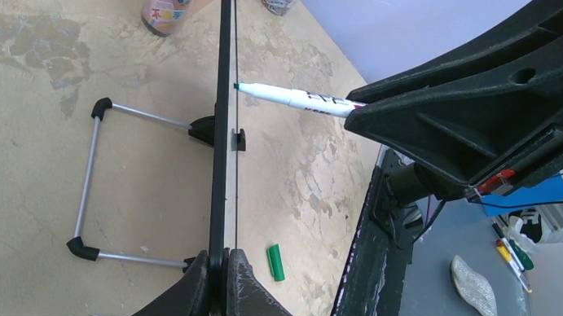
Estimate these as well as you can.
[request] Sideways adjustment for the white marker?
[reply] 0.051 metres right
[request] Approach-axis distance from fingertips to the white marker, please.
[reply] 0.089 metres
